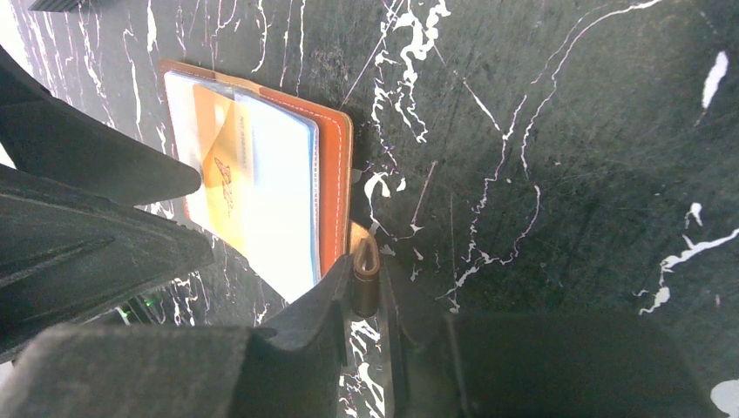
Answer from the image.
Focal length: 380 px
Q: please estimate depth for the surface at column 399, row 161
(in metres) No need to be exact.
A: Maybe 0.13 metres.
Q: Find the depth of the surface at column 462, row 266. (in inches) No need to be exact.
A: That's 5 inches.
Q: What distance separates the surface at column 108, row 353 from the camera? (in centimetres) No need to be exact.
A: I'd say 3 centimetres.
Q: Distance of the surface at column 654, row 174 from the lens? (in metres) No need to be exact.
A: Approximately 0.09 metres.
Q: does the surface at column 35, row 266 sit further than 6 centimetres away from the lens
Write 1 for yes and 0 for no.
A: 1
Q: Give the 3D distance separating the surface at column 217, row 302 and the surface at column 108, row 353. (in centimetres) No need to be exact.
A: My estimate is 29 centimetres.
